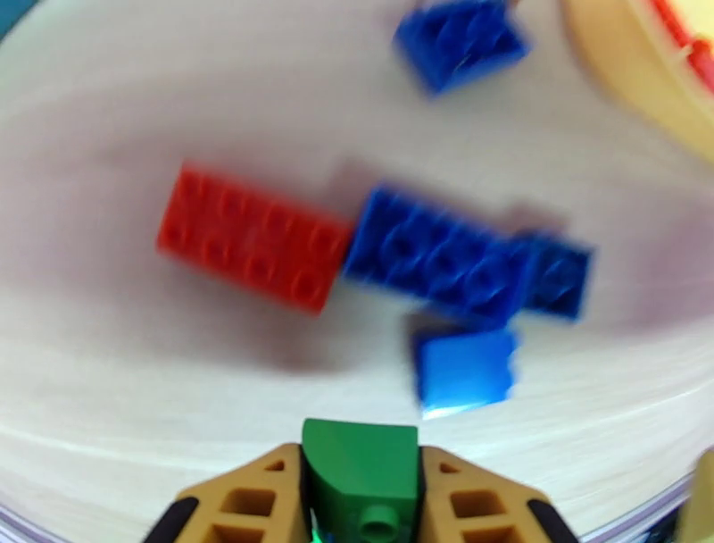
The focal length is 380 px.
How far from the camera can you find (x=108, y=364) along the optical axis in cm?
13.2

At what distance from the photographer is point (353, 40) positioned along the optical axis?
5.18 inches

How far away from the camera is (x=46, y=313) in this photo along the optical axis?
0.125 m

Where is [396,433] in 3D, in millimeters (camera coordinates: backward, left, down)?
(-83, -9, 36)

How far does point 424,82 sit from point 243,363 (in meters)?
0.132

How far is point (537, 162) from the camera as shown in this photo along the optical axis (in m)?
0.147

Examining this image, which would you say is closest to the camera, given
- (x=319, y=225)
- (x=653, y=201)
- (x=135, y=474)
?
(x=319, y=225)

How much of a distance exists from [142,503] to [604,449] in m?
0.267

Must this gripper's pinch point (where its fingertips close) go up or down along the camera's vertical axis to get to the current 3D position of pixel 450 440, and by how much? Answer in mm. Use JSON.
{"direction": "down", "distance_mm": 25}

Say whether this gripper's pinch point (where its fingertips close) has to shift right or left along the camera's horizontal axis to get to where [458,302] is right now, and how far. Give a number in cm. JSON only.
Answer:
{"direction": "right", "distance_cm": 3.2}

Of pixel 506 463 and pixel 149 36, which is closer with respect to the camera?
pixel 149 36

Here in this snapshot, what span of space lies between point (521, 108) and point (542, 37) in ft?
0.167

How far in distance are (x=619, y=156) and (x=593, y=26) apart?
0.077 meters

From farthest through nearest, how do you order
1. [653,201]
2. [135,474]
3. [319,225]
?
[653,201]
[135,474]
[319,225]

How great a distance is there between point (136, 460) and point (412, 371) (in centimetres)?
13.8

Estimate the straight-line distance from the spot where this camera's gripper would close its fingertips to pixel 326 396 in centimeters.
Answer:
5.8

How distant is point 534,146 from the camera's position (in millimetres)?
146

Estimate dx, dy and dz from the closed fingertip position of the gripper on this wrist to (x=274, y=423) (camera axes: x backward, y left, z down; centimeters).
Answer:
(-5.4, 3.8, 1.1)

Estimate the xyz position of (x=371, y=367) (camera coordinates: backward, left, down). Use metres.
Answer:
(-0.147, -0.005, 0.035)

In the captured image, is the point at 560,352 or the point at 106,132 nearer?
the point at 106,132

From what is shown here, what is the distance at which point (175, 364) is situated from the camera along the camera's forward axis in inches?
5.38

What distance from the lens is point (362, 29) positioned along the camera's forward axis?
13.2cm

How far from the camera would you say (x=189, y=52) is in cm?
12.3

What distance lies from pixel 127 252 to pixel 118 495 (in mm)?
130

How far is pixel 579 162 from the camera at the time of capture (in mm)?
150

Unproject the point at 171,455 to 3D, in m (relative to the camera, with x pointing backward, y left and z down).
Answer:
(-0.140, 0.086, 0.080)

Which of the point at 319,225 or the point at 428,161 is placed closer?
the point at 319,225
